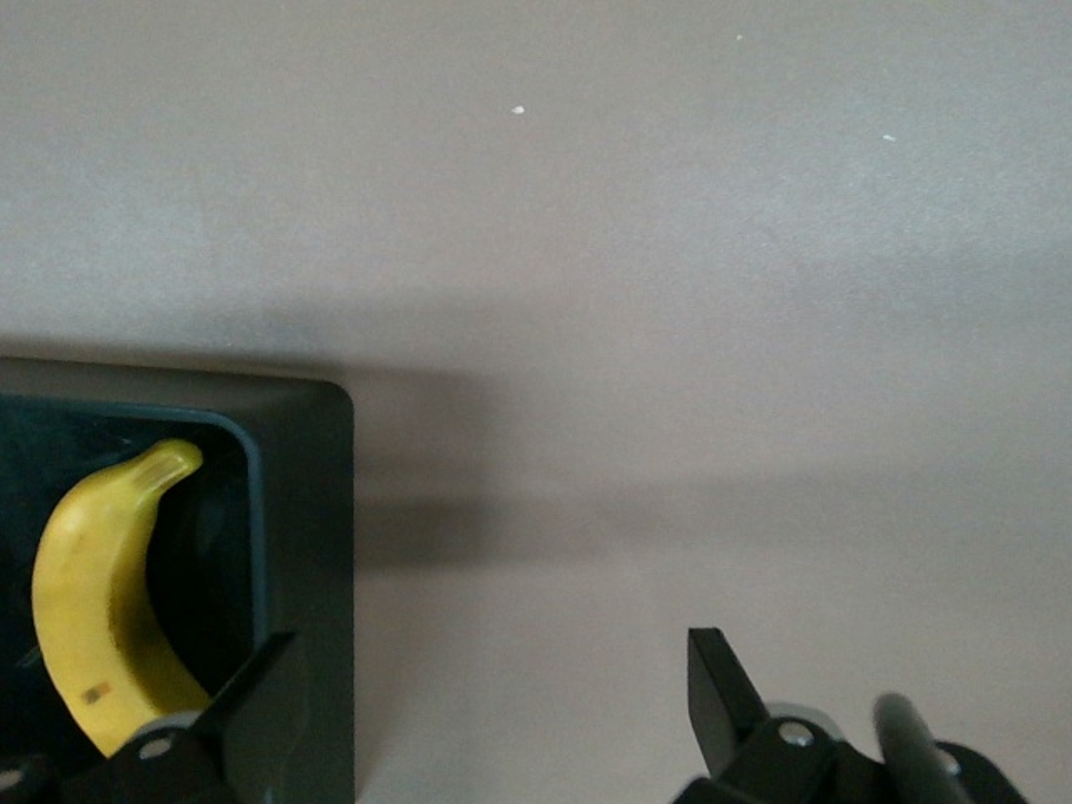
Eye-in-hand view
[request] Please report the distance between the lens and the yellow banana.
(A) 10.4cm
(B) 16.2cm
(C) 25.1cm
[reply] C
